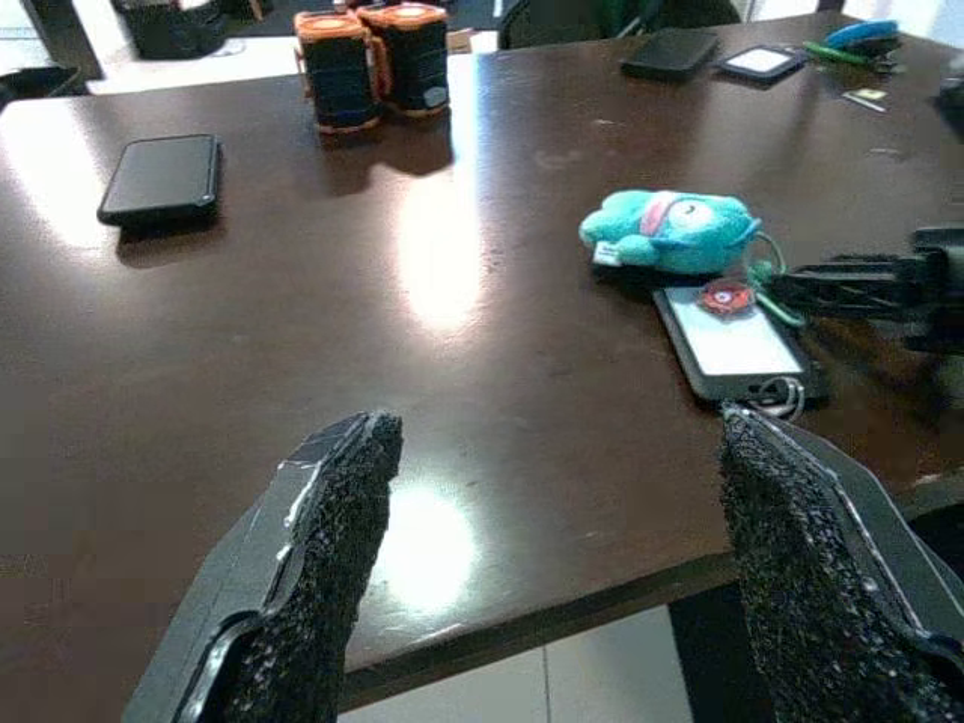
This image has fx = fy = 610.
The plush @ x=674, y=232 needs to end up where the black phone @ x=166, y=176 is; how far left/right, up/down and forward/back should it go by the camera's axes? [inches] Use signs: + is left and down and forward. (13.5, -2.6, 4.2)
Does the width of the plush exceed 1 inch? yes
